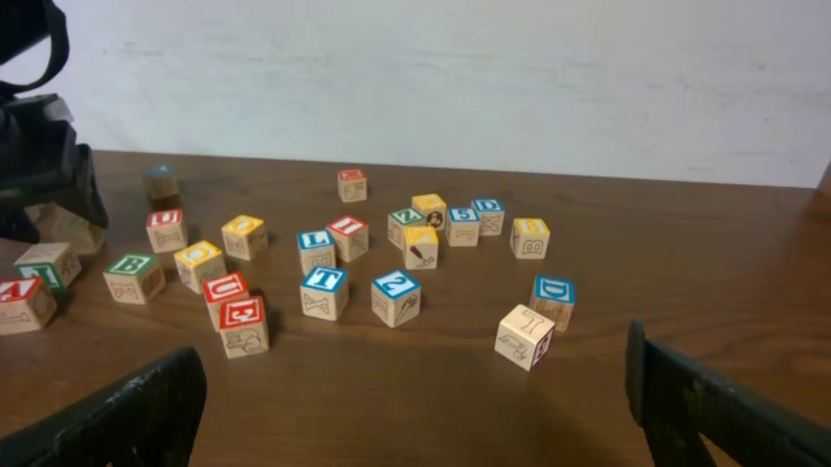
What's the remaining forward stroke to the cow cube at pixel (27, 302)? A rough figure will do. Tell me briefly. -> Close to 19 centimeters.
can u tell if the cow cube at pixel (27, 302) is left or right of gripper
Tell me briefly. -> My answer: left.
